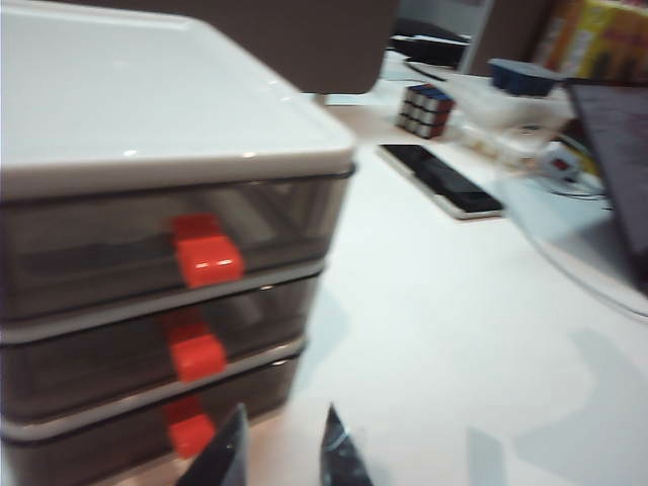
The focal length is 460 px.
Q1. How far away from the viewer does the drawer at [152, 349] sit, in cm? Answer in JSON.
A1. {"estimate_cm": 17.6}

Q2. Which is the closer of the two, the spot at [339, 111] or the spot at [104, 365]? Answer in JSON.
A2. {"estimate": "spot at [104, 365]"}

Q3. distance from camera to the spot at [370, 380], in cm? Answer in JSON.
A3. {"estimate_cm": 28.3}

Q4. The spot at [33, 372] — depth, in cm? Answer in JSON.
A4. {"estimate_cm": 15.1}

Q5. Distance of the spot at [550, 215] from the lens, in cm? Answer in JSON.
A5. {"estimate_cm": 55.4}

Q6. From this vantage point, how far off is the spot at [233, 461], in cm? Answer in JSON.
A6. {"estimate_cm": 7.9}

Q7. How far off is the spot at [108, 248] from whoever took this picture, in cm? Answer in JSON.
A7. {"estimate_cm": 13.8}

